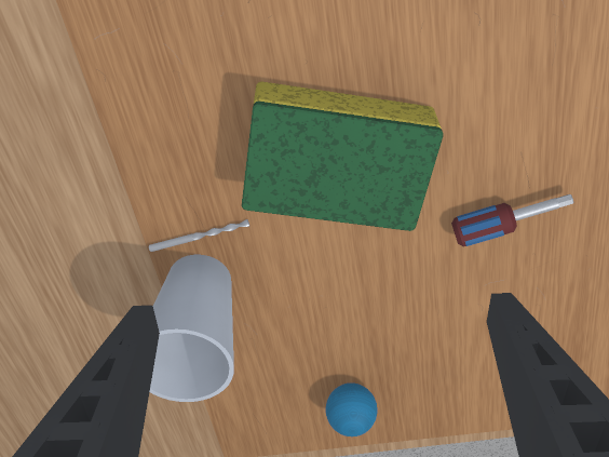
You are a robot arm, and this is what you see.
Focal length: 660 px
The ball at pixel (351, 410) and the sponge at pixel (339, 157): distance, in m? 0.229 meters
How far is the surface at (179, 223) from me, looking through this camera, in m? 0.464 meters
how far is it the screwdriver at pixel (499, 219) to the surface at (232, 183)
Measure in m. 0.181 meters
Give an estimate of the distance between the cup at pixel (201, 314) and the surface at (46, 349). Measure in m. 0.189 meters
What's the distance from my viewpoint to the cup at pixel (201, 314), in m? 0.420 meters
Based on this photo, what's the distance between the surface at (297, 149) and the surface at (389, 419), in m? 0.303 meters
